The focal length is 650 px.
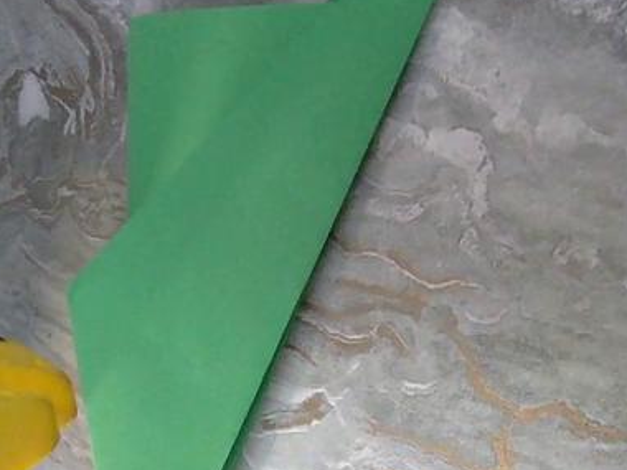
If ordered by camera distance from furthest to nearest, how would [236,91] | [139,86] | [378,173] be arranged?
[139,86] → [236,91] → [378,173]

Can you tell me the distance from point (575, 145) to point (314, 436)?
0.087m

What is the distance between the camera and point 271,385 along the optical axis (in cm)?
15.9

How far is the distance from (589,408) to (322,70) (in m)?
0.086

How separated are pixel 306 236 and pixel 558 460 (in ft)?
0.228

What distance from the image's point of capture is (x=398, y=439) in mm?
135

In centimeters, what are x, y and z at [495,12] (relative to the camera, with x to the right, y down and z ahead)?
(3.3, -4.0, 11.7)

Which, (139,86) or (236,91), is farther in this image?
(139,86)

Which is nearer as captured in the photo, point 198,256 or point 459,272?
point 459,272

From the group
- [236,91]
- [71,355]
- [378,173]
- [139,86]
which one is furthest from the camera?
[71,355]

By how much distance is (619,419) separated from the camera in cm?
10.6

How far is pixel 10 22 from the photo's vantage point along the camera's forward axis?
23.3 cm

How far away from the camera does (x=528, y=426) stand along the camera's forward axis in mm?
116

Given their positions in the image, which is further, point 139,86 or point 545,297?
point 139,86

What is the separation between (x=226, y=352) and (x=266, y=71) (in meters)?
0.070

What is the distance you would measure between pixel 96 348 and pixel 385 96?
0.398ft

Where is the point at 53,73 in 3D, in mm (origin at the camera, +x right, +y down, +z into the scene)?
(-86, -53, 216)

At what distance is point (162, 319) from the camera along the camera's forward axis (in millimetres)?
177

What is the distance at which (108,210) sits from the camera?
0.200 m

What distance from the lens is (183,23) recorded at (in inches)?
6.76

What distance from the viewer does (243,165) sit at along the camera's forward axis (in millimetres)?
157

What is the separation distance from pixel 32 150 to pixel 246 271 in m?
0.115

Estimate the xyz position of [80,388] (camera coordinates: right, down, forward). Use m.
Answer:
(-0.080, 0.053, 0.218)
